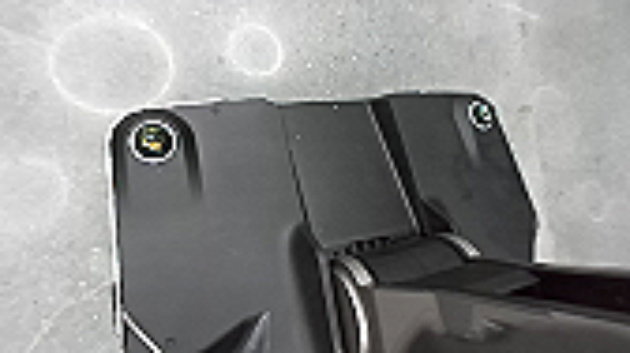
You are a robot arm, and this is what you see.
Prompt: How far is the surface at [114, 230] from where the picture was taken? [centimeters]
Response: About 39.0 cm from the camera.

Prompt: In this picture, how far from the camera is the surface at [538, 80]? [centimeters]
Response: It's about 112.0 cm away.

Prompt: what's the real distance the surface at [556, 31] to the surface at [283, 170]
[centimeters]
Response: The distance is about 121.8 cm.

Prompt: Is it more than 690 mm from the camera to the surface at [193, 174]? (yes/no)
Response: No.

